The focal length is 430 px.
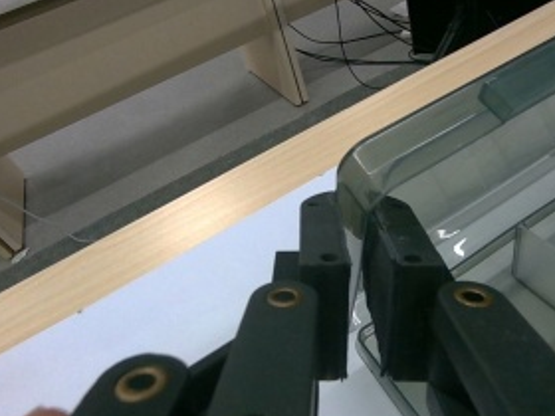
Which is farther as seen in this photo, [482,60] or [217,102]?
[217,102]

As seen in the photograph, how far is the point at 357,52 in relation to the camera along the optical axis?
78.31 inches

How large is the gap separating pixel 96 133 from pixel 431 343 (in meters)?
2.33

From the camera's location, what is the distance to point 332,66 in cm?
198.7

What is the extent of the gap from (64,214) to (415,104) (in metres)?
1.62

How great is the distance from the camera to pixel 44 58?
1.36 meters

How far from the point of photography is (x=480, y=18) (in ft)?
4.05

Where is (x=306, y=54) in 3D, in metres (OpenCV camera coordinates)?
(0.148, -0.769, 2.134)

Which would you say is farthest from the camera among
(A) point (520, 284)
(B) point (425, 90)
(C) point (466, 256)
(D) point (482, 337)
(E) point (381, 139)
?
(B) point (425, 90)

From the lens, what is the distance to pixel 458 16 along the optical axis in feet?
4.11

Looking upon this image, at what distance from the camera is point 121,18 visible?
1.39 metres

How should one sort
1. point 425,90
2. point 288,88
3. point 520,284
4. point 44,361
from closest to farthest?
point 520,284
point 44,361
point 425,90
point 288,88

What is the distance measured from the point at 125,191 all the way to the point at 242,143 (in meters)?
0.48

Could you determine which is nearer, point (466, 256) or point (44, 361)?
point (466, 256)

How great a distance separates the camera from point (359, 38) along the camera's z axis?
2.09 metres

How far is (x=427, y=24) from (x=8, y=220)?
63.93 inches

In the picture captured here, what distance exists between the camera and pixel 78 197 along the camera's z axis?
5.866 ft

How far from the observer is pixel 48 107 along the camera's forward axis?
4.752ft

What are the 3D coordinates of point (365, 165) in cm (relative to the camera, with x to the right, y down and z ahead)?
(2.1, -1.0, 10.1)

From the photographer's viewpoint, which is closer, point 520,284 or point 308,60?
point 520,284

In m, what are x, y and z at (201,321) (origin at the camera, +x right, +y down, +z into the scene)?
(-0.047, 0.072, 0.278)

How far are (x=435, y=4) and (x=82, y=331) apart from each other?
4.610 ft

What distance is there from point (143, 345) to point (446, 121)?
24.1 cm
